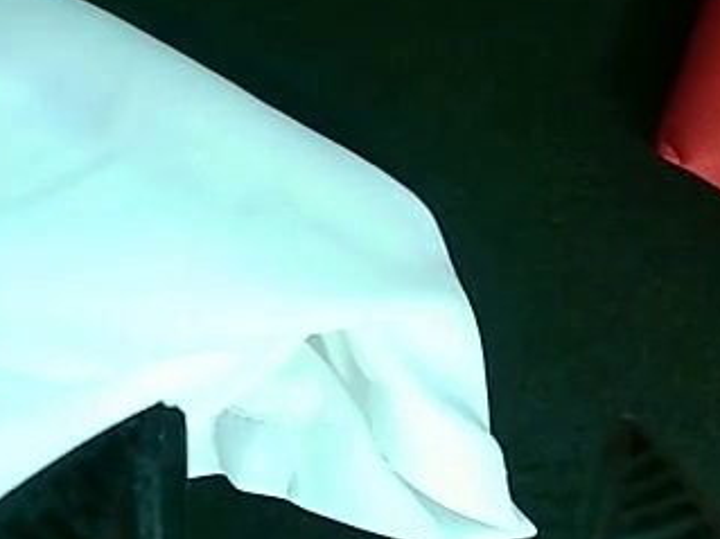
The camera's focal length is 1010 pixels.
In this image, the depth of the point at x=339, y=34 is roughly 0.219 m.
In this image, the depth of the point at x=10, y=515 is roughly 0.104 m.
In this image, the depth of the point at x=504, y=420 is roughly 0.235 m.
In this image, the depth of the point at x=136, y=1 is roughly 0.213 m.
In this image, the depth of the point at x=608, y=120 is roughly 0.228 m.
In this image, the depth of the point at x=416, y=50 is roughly 0.221 m.
